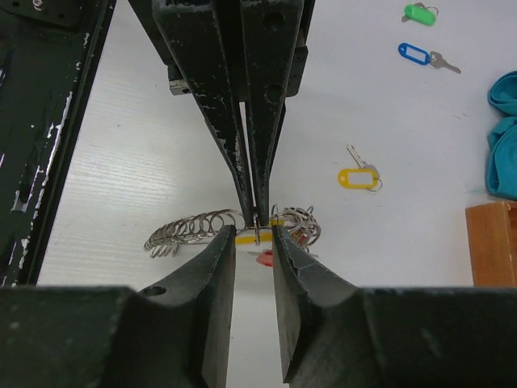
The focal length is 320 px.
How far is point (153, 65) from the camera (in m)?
0.333
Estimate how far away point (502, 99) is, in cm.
43.0
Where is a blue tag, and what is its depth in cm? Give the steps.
Position in the image: (412, 52)
Endpoints: (398, 46), (430, 61)
Size in the image = sqrt((430 - 398)**2 + (61 - 46)**2) = 35 px
Physical size ~ 5.0 cm
Distance from the camera = focal length * physical size / size in the image = 320 * 5.0 / 35 = 45.7 cm
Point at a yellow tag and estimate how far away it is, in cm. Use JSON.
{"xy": [350, 178], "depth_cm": 35.7}
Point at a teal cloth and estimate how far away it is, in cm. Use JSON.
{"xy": [502, 173], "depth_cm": 39.2}
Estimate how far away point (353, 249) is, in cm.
33.8
